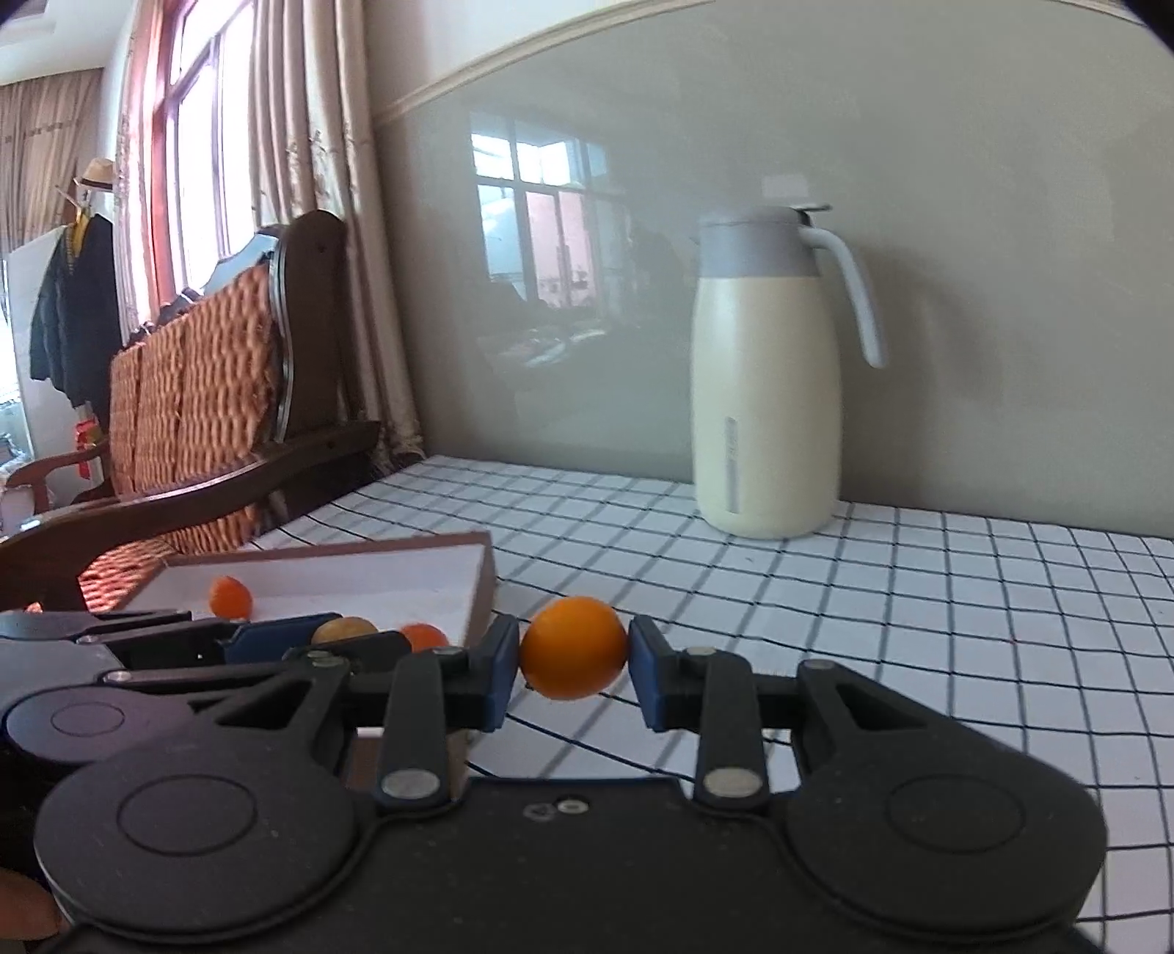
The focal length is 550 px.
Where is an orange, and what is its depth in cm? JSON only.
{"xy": [577, 643], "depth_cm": 12.9}
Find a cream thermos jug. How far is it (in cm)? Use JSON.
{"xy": [764, 336], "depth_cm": 38.7}
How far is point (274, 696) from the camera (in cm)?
7.5
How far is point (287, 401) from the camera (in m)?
0.70
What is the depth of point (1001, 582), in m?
0.32
